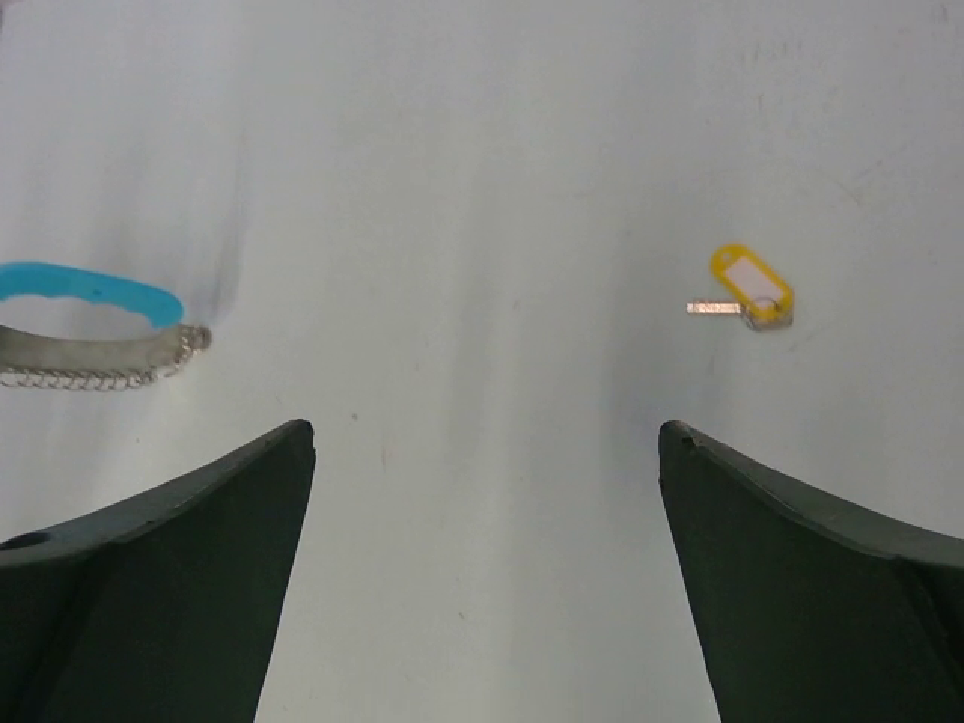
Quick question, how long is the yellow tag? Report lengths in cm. 5.0
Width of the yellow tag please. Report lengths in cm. 2.3
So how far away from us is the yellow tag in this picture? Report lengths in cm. 30.9
